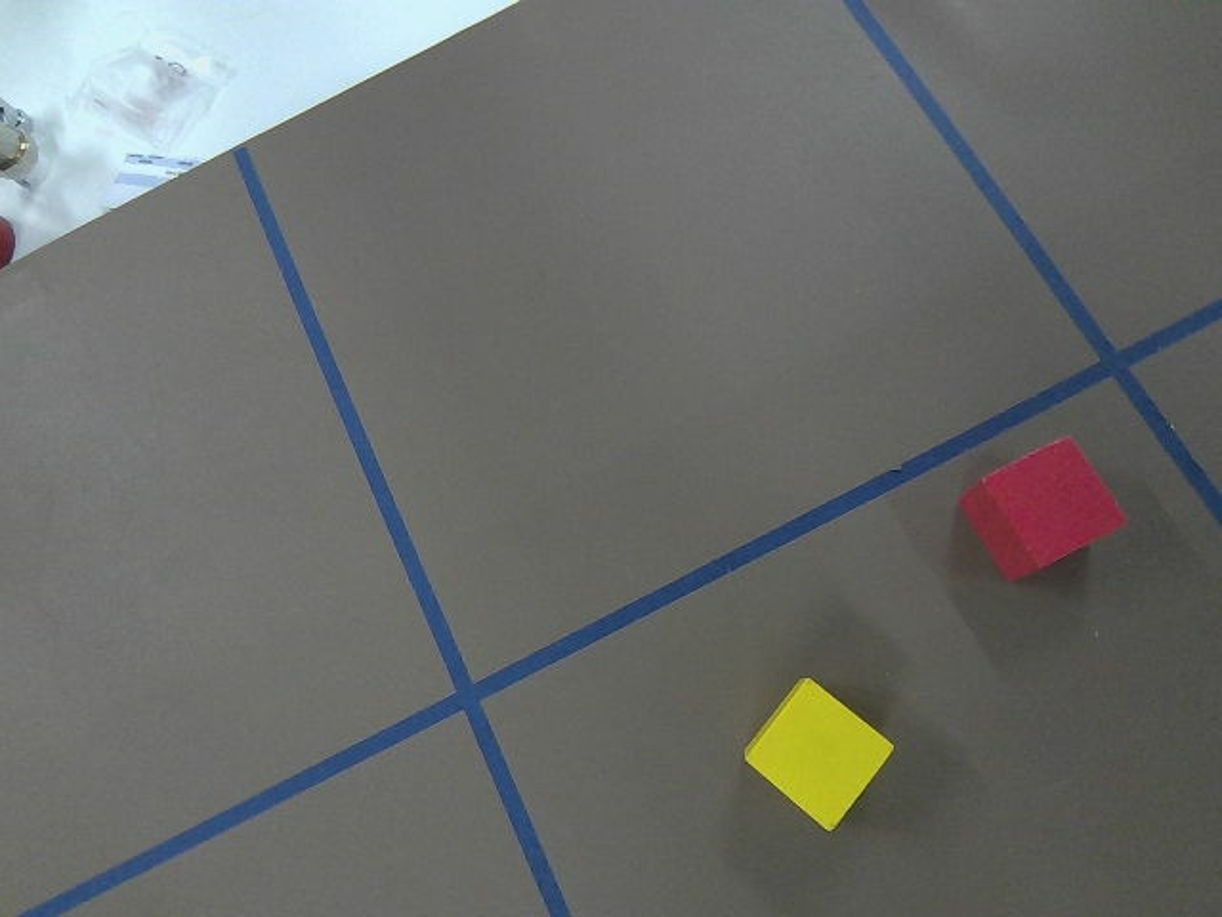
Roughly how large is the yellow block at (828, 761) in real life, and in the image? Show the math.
Real size ~ 5.2 cm
Endpoints: (771, 715), (863, 790)
Size in pixels = sqrt((863 - 771)**2 + (790 - 715)**2) = 119 px
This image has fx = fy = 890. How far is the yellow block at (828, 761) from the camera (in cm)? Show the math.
Distance from the camera = focal length * real size / size in pixels = 890 * 5.2 / 119 = 38.9 cm
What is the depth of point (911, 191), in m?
0.53
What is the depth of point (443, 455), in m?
0.53
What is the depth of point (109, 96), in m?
0.75
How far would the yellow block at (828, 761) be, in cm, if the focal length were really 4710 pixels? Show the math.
Distance from the camera = focal length * real size / size in pixels = 4710 * 5.2 / 119 = 205.8 cm
